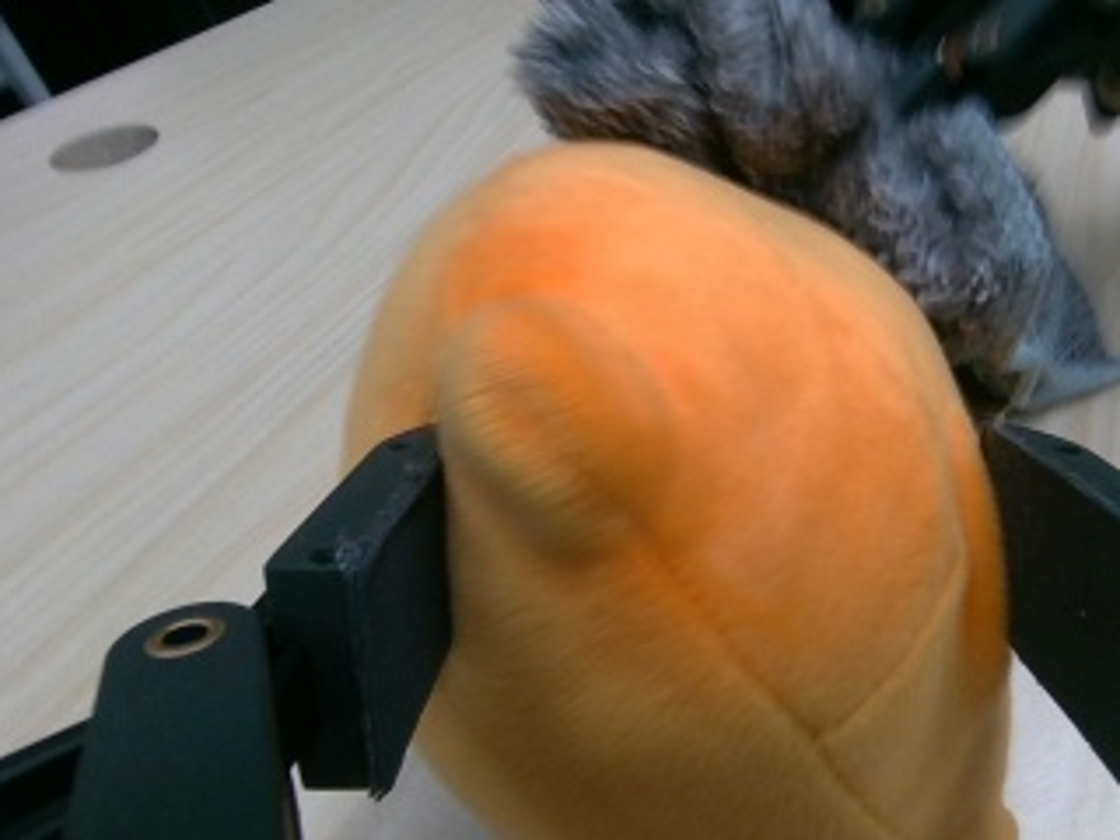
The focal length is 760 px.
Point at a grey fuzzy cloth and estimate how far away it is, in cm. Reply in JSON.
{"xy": [740, 82], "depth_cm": 13.2}
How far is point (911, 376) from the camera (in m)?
0.084
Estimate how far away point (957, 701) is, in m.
0.084
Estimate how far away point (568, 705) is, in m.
0.079
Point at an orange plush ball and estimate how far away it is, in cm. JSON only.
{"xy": [722, 673], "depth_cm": 7.4}
